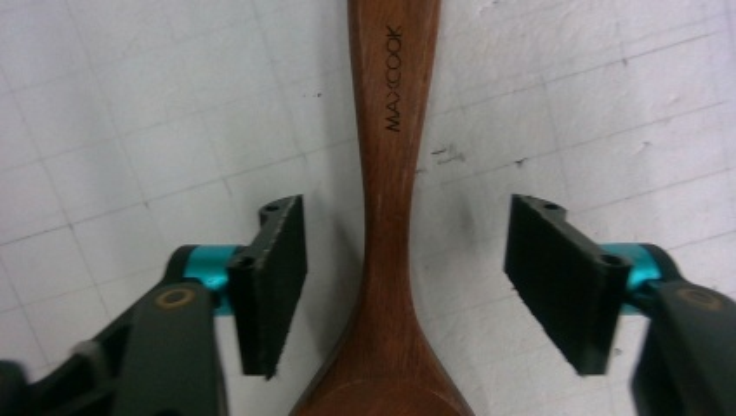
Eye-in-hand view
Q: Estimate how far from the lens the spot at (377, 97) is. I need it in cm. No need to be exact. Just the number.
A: 9
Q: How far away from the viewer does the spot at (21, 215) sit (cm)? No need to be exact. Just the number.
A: 11
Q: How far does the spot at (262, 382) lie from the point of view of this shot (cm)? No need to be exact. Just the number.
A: 11
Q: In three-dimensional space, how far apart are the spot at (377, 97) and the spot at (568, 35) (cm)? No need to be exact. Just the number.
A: 5
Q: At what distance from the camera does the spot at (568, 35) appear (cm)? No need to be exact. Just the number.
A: 10
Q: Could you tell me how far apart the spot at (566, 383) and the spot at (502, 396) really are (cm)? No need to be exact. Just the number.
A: 2
